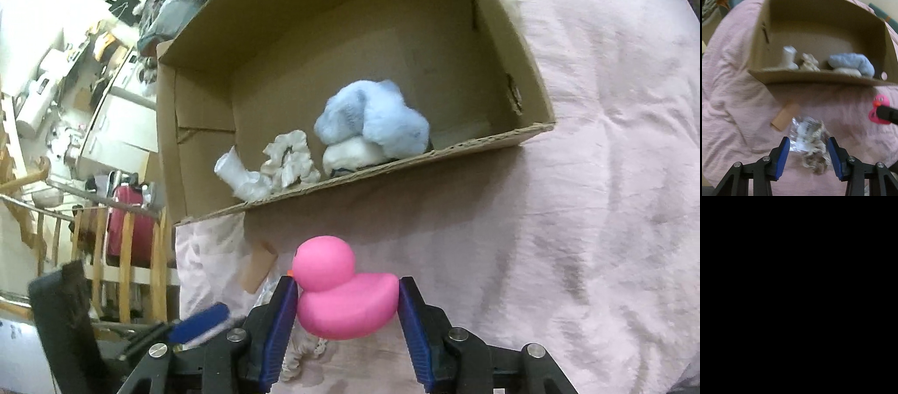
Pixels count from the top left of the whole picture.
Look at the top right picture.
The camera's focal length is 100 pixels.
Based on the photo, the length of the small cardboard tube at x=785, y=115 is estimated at 5 cm.
